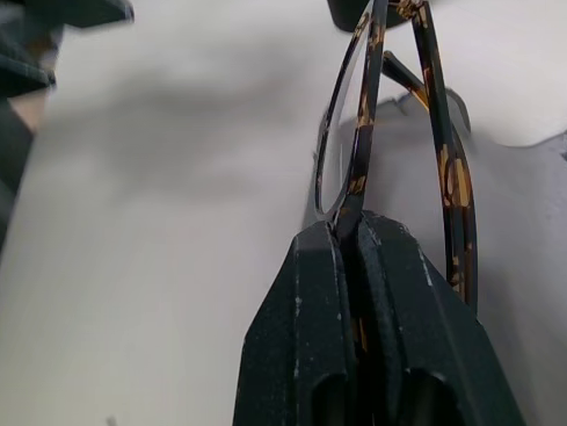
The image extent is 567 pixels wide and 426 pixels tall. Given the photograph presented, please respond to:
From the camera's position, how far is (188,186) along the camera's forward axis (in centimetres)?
21.7

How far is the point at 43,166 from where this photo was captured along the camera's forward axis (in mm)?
283

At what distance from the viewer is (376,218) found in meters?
0.083

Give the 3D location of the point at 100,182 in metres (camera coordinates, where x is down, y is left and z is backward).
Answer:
(-0.016, 0.097, -0.245)

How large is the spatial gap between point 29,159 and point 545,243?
0.980 ft

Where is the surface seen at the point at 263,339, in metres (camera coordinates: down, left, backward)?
(0.017, 0.003, -0.063)

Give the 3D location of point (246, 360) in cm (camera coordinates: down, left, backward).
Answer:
(2.0, 0.5, -6.1)

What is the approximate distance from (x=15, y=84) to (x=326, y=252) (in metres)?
0.119

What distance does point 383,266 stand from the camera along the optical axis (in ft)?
0.225

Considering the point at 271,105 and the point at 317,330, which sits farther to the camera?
the point at 271,105

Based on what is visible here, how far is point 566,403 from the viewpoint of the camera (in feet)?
0.311

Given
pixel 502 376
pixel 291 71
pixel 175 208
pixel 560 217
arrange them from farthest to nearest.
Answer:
pixel 291 71 → pixel 175 208 → pixel 560 217 → pixel 502 376

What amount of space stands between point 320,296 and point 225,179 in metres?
0.151

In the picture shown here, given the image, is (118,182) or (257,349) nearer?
(257,349)

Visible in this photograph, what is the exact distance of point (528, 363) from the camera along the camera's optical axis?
10.0 cm

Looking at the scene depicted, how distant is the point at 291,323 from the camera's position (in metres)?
0.064

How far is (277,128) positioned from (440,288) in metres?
0.172

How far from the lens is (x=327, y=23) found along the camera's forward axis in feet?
0.991

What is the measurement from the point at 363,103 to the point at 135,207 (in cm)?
15.6

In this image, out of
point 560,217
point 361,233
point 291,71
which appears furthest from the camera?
point 291,71

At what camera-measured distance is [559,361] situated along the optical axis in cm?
9.8
